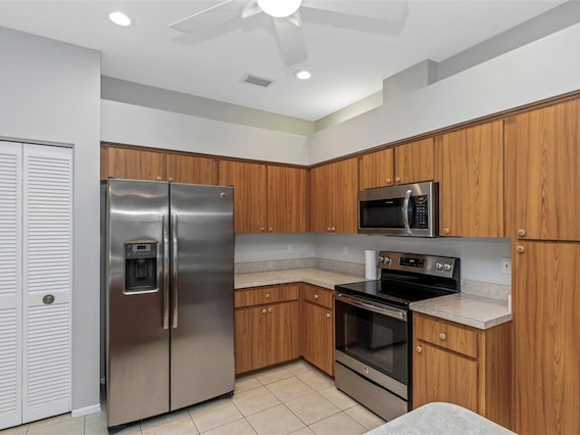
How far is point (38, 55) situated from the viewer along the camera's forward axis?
2368 mm

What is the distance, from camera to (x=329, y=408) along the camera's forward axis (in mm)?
2584

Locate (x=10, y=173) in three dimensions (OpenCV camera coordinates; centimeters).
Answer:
(-202, -32, 235)

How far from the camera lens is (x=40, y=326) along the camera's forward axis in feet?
7.95

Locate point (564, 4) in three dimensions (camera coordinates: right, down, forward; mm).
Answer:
(1723, -1338, 2010)

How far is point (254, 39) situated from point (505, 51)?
183 centimetres

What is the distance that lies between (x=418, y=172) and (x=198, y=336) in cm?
220

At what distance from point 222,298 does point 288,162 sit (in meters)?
1.74

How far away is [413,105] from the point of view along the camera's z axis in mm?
2581

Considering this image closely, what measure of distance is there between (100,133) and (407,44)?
255 centimetres

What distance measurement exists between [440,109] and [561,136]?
80 cm

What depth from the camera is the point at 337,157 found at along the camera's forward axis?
11.2ft

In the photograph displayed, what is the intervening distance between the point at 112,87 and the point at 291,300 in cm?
271

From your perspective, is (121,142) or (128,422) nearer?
(128,422)

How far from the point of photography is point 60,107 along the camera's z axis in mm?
2439

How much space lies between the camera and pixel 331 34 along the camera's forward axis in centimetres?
231

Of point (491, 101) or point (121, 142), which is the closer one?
point (491, 101)

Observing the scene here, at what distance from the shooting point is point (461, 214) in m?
2.27

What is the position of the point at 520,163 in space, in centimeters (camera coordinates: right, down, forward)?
(140, -33, 195)

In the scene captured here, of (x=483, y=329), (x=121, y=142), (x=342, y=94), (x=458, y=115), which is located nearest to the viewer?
(x=483, y=329)

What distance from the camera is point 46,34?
2346 mm

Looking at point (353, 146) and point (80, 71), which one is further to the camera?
point (353, 146)

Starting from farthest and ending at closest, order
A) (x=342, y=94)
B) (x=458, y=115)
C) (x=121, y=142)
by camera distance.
(x=342, y=94) → (x=121, y=142) → (x=458, y=115)
